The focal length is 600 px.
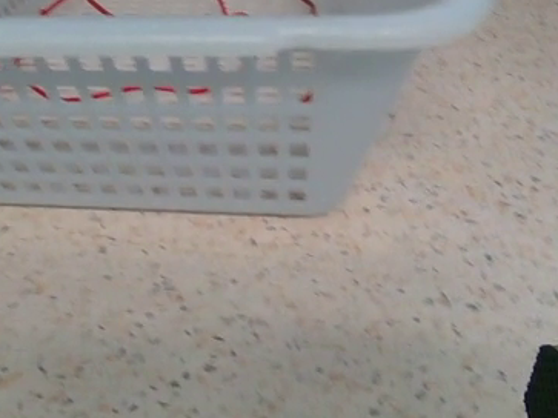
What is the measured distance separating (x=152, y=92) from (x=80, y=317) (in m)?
0.087

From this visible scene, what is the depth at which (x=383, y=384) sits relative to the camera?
0.196m

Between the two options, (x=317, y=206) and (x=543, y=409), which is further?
(x=317, y=206)

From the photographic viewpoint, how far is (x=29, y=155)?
0.701 ft

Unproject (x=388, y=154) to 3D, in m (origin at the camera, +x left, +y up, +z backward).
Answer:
(-0.050, 0.026, -0.280)

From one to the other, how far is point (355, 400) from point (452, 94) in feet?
0.609

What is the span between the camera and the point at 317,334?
0.209 meters

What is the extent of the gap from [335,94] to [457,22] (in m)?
0.039

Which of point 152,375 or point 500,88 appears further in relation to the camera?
point 500,88

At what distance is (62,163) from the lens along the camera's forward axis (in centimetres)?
21.7

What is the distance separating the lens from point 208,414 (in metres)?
0.188

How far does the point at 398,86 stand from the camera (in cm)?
18.1

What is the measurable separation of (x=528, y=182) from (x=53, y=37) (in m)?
0.207

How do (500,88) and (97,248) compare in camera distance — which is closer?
(97,248)

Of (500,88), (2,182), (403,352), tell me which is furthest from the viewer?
(500,88)

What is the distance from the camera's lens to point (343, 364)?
0.201 metres

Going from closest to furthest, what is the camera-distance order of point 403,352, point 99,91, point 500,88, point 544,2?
point 99,91
point 403,352
point 500,88
point 544,2

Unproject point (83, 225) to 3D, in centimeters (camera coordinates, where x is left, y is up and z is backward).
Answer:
(8.1, -0.7, -24.5)

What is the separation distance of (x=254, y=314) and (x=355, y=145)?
2.71 inches

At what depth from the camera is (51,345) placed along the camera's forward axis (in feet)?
0.667

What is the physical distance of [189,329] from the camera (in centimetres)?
20.9

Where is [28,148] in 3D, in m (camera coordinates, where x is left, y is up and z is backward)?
(0.091, 0.022, -0.208)

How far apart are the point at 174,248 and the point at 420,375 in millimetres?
101
